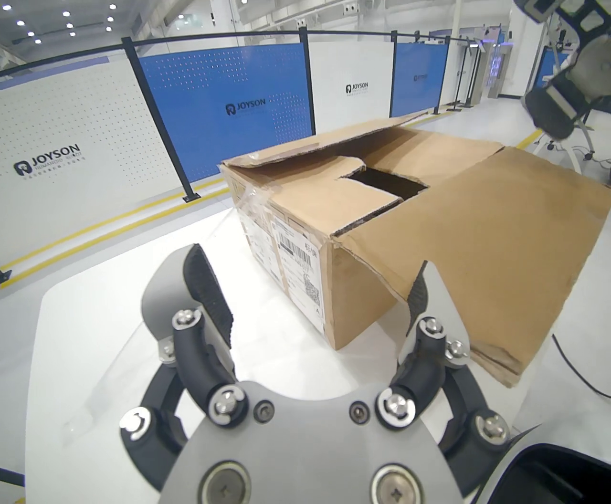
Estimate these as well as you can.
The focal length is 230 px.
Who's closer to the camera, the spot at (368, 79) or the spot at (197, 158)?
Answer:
the spot at (197, 158)
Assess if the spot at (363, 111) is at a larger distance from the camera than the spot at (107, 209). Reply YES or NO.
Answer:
YES
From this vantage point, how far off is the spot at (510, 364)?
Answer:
0.1 metres
